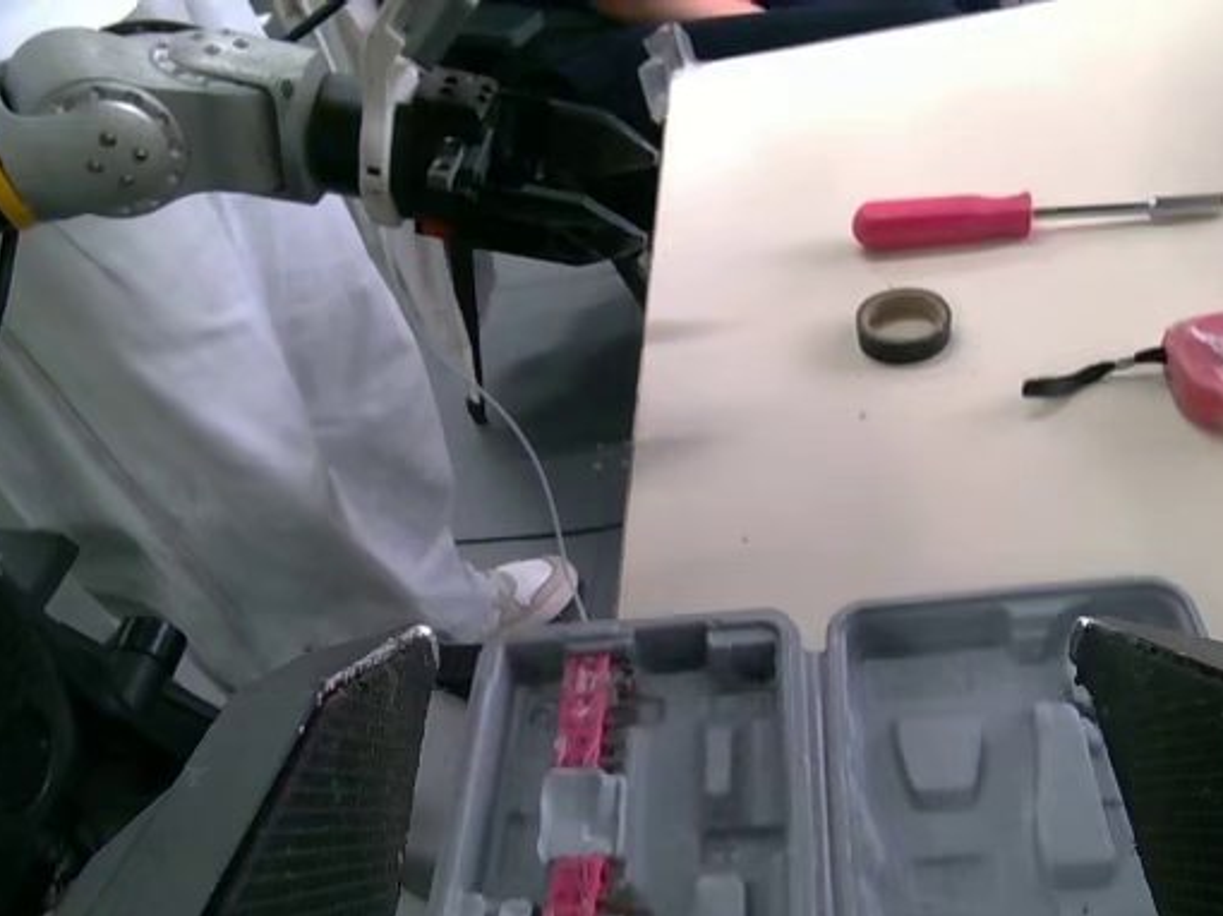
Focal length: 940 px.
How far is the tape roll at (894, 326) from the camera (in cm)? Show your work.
Real span ≈ 4.3 cm
Edge pixels: (857, 326), (950, 326)
Apparent span = 950 - 857 = 93 px
Distance = focal length × real span / apparent span = 940 × 4.3 / 93 = 43.5 cm
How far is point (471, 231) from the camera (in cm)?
39.1
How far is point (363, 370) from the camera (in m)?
0.874
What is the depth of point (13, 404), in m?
0.645
